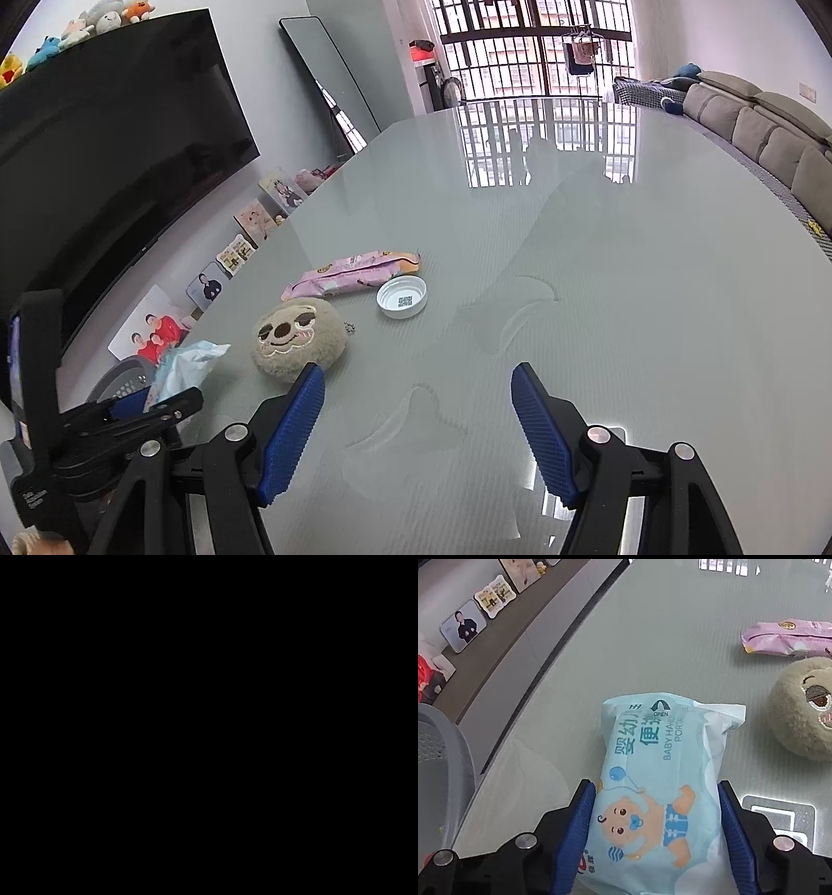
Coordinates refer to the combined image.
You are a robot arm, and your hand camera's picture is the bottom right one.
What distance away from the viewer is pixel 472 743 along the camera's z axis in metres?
0.772

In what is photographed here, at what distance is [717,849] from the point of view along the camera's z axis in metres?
0.089

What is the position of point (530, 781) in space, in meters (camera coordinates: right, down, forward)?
(-0.059, 0.034, 0.171)

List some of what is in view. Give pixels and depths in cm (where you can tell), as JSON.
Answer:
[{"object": "round plush toy", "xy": [821, 712], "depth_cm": 12.6}, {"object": "pink snack wrapper", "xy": [802, 638], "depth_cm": 19.1}, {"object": "glass worktop", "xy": [750, 596]}, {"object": "pale blue wet-wipe packet", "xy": [662, 789], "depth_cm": 10.2}]

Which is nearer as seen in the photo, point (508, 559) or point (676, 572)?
point (676, 572)

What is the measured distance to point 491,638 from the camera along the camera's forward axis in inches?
34.83

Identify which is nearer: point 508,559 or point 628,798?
point 628,798

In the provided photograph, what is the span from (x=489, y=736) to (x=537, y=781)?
2.527ft

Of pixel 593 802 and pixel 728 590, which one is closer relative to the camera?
pixel 593 802

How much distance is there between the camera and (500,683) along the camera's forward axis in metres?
0.847

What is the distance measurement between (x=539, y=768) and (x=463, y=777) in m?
0.085

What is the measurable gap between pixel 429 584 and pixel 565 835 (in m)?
1.042

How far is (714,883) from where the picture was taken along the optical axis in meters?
0.084

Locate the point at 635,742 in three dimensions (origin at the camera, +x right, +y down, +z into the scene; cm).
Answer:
(0.4, 0.6, 11.4)

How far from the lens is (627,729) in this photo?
117mm

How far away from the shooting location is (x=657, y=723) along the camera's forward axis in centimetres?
11.5

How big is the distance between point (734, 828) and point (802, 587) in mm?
329

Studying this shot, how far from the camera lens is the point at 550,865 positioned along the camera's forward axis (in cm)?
7.4
